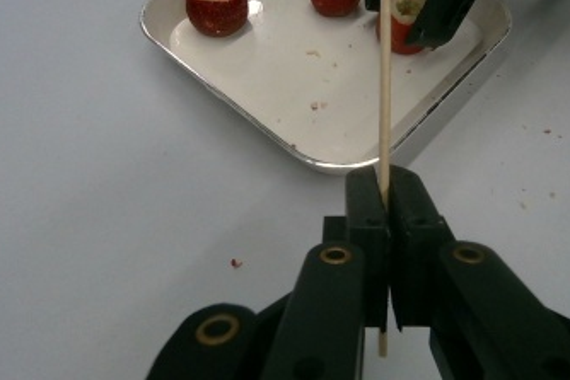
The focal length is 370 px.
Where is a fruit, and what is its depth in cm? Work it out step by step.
Location: (217, 7)
Edge pixels: (186, 5), (246, 5)
Size in the image = 246 − 186 = 60 px
Actual size ≈ 2.9 cm
Distance = focal length × actual size / size in the image = 370 × 2.9 / 60 = 17.9 cm
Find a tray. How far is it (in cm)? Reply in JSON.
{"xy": [292, 69], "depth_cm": 18.6}
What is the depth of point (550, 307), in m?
0.136
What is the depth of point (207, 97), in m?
0.178
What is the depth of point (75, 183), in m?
0.151
